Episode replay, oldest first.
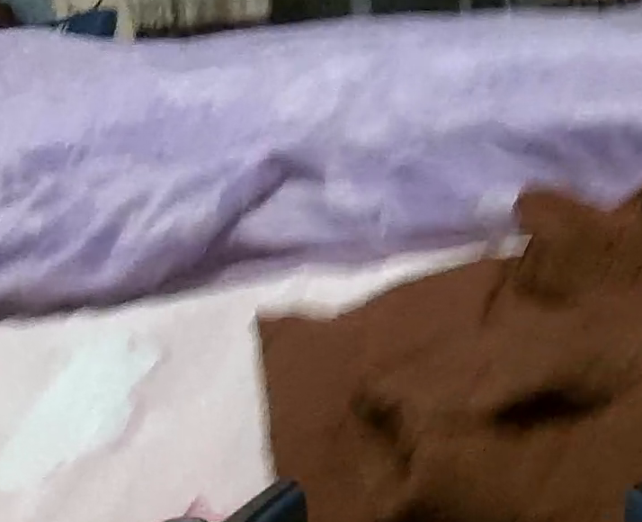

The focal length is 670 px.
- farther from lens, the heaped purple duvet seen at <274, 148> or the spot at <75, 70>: the spot at <75, 70>
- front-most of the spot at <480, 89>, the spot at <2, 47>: the spot at <480, 89>
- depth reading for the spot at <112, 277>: 500 mm
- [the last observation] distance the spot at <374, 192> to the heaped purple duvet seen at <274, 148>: 93 mm
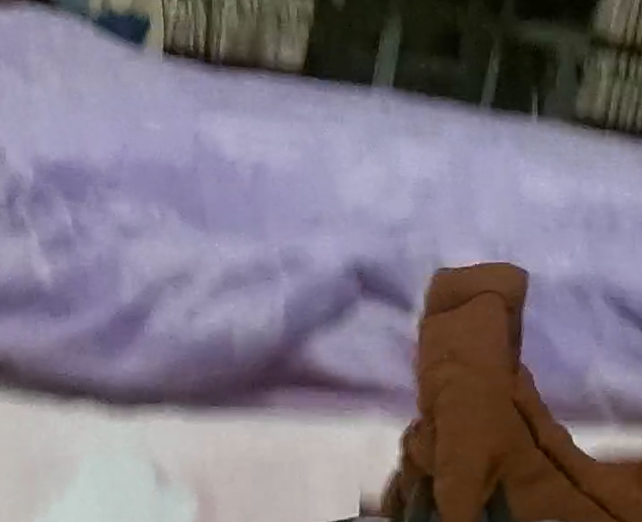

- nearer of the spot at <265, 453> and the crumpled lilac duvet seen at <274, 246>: the spot at <265, 453>
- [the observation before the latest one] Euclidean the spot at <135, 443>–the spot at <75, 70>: 1247 mm
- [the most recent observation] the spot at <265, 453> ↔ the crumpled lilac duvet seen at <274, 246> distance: 161 mm
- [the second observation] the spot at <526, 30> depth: 3023 mm
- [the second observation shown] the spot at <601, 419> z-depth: 407 mm
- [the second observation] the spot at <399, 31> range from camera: 3097 mm
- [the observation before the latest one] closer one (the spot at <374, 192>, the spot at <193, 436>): the spot at <193, 436>
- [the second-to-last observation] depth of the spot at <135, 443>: 349 mm
